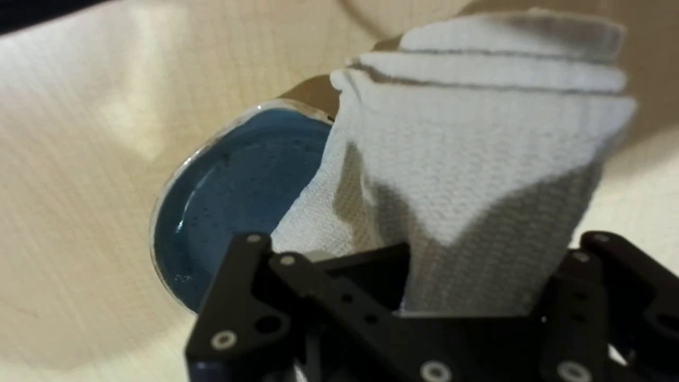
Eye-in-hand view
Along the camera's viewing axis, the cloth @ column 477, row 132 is 12.4 centimeters out.
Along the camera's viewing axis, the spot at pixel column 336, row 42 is 23.9 centimeters out.
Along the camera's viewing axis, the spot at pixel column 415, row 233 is 13.5 centimeters out.
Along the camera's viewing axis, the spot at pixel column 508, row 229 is 11.9 centimeters out.
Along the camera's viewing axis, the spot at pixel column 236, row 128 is 21.3 centimeters out.
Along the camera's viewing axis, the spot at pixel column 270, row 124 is 22.5 centimeters out.
